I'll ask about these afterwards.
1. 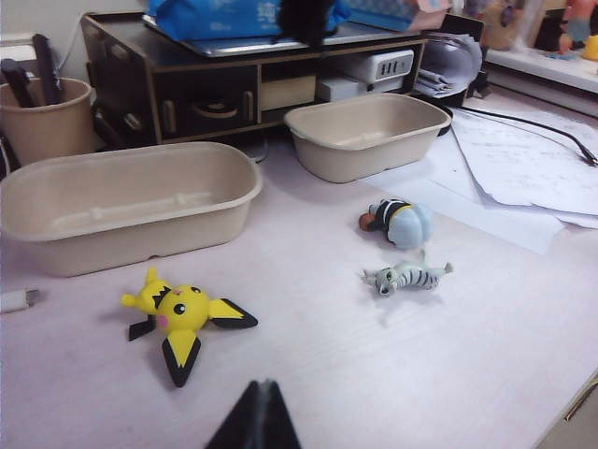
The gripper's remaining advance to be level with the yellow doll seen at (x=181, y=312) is 127 millimeters.
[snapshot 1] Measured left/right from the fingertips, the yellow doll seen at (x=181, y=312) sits 65 millimeters to the left.
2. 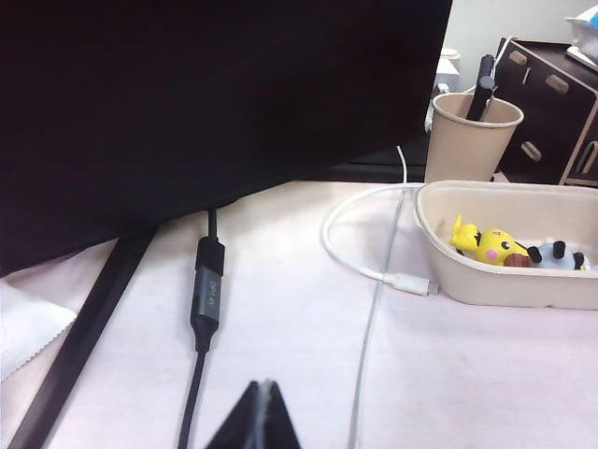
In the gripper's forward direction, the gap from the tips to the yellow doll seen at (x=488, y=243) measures 212 millimeters.
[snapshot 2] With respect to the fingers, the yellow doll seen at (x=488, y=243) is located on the right.
